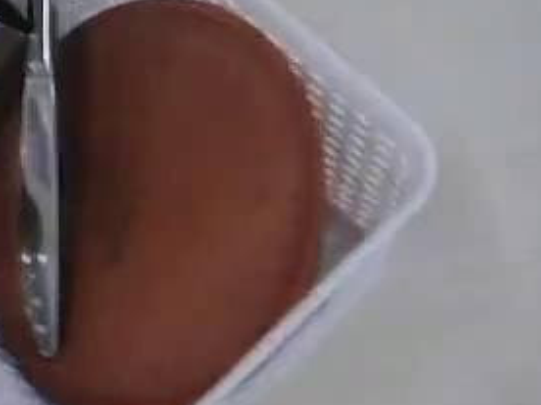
am i right that the knife seen at (x=40, y=118) is further from camera than the spot at (x=426, y=59)
Return a boolean. -> false
Estimate depth: the spot at (x=471, y=398). -> The range from the camera to the spot at (x=471, y=398) is 34.0 centimetres.
Please report the distance between the lens and the spot at (x=181, y=345). -> The camera is separated from the spot at (x=181, y=345) by 30.2 centimetres.
Compare the spot at (x=438, y=36) with the spot at (x=132, y=286): which one is closer to the camera? -> In the comparison between the spot at (x=438, y=36) and the spot at (x=132, y=286), the closer to the camera is the spot at (x=132, y=286).
Estimate the camera's range to the spot at (x=473, y=231). -> The spot at (x=473, y=231) has a depth from the camera of 36.4 centimetres.
Could you estimate how far the spot at (x=157, y=243) is from the camera? -> In camera coordinates, the spot at (x=157, y=243) has a depth of 32.0 centimetres.
